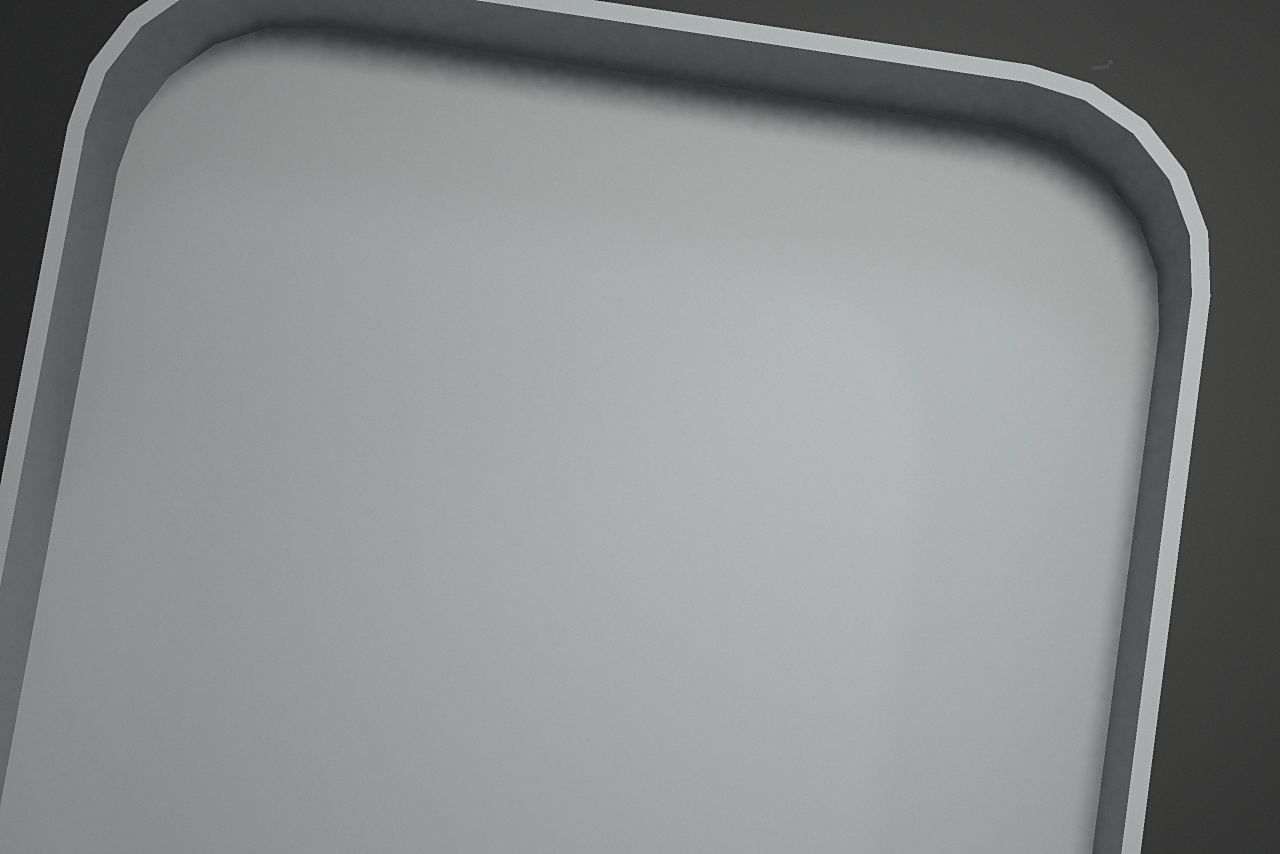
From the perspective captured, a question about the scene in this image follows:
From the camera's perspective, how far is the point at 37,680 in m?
0.518

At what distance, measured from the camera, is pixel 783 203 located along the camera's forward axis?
20.93 inches

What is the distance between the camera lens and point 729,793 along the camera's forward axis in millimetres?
516

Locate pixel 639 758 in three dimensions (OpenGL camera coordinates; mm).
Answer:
(0, -58, -516)

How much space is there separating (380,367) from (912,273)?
96 mm

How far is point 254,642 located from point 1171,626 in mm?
161

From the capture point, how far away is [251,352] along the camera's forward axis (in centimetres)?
52.7

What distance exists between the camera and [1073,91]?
1.650 ft

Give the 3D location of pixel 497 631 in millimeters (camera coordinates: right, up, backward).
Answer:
(-25, -36, -520)

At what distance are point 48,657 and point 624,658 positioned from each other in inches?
3.96

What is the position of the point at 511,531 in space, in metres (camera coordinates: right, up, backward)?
(-0.023, -0.018, -0.522)

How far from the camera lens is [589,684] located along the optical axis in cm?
51.8

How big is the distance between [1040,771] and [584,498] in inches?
3.65

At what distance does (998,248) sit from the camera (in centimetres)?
53.1

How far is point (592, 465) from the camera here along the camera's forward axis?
1.720 ft

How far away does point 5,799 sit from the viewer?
51.5 cm

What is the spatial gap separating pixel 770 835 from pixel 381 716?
0.071 metres

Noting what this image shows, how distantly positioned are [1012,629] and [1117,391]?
0.047 m
